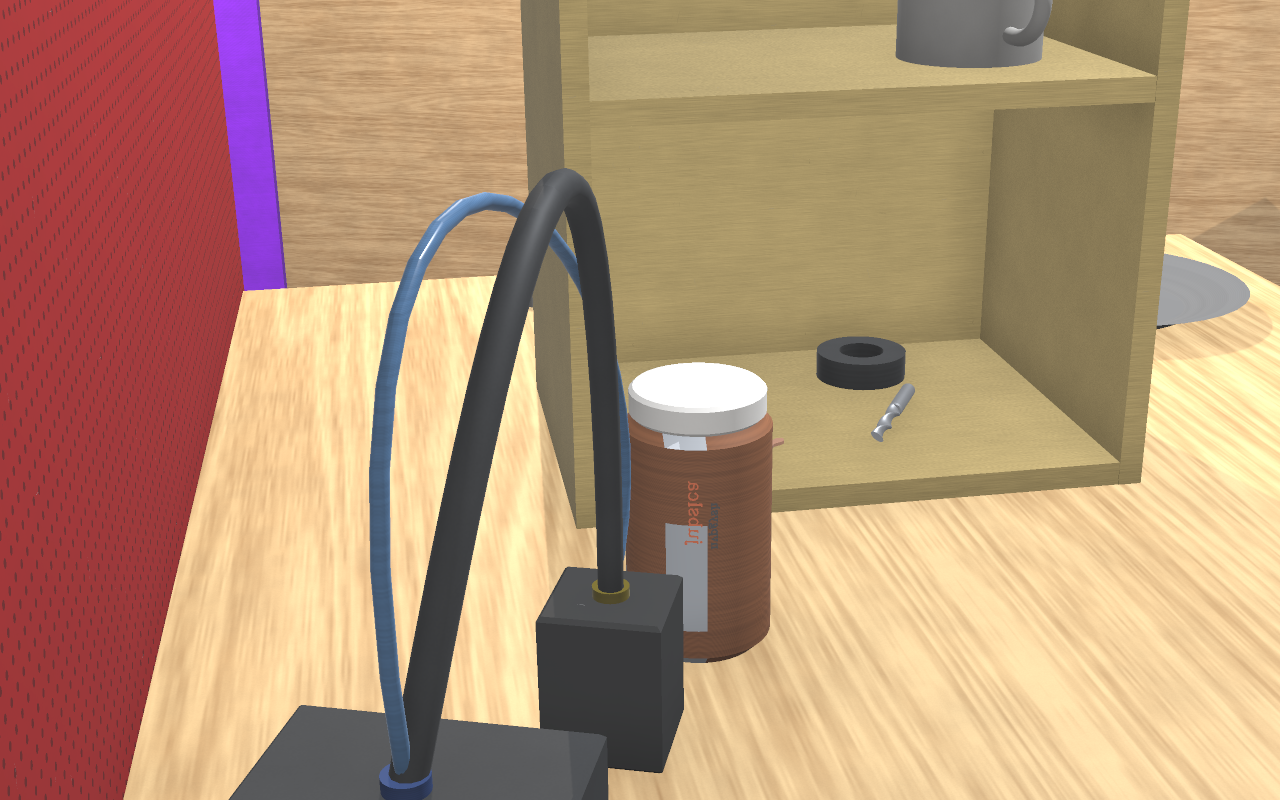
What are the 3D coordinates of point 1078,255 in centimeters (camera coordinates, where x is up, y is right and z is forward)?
(9.4, 28.6, 104.7)

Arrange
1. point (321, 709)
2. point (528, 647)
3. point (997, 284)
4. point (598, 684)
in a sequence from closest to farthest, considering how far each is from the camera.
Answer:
point (321, 709) → point (598, 684) → point (528, 647) → point (997, 284)

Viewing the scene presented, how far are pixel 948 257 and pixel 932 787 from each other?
0.584m

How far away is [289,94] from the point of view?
11.717 ft

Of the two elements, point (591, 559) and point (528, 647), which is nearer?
point (528, 647)

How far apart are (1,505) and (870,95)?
0.540 m

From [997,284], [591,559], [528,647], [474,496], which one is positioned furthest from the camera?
[997,284]

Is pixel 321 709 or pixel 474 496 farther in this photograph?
pixel 321 709

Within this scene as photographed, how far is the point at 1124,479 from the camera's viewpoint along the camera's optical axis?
1012mm

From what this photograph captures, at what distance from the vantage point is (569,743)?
1.578ft

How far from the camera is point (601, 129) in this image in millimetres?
1136

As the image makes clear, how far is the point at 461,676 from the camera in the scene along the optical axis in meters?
0.805

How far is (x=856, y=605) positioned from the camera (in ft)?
2.848

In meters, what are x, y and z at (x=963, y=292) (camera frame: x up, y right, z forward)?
(0.082, 0.246, 1.223)

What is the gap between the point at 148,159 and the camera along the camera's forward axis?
3.038ft

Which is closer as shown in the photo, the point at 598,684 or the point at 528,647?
the point at 598,684

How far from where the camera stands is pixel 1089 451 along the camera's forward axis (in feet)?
3.363

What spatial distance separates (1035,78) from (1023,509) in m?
0.258

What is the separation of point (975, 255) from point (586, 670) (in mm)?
620

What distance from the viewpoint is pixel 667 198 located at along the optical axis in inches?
45.72

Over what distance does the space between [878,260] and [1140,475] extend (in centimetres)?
28.0

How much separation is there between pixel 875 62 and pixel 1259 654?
0.414m

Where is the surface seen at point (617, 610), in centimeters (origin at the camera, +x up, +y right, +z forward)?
(-9.3, -1.0, 71.0)
